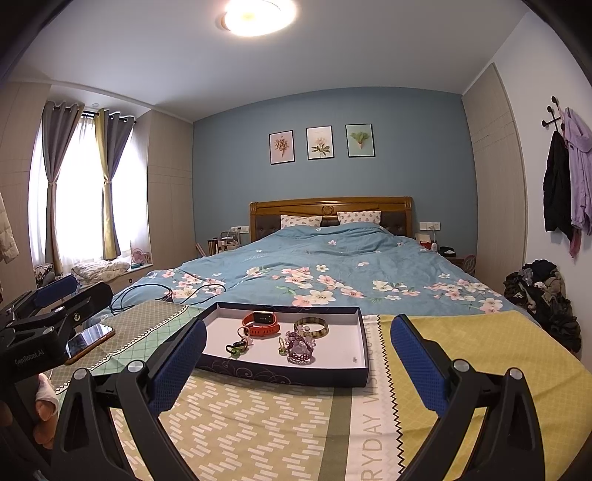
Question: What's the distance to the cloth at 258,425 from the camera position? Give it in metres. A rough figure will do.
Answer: 0.2

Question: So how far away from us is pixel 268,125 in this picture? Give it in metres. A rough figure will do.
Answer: 2.5

